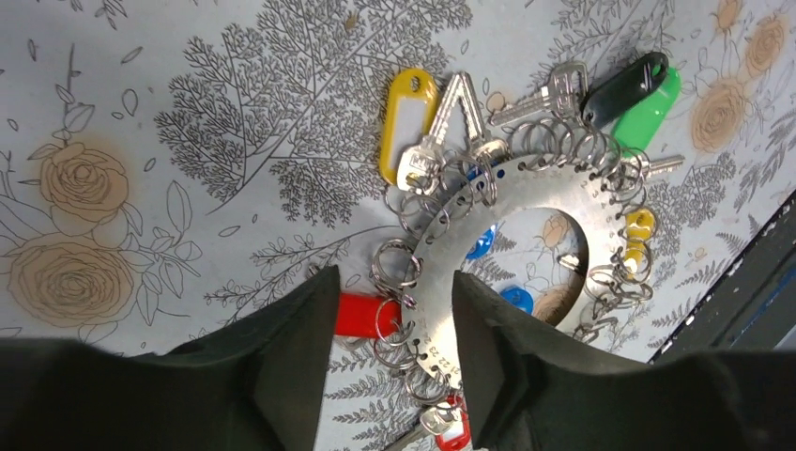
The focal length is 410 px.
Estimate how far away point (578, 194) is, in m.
0.21
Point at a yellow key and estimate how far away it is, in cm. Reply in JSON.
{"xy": [413, 88], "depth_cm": 16.7}
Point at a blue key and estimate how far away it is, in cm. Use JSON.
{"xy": [518, 293], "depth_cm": 22.4}
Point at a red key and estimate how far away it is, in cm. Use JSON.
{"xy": [360, 305], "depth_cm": 19.0}
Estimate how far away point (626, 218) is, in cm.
23.2
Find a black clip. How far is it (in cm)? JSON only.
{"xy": [634, 84], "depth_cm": 19.4}
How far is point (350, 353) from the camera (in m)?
0.21
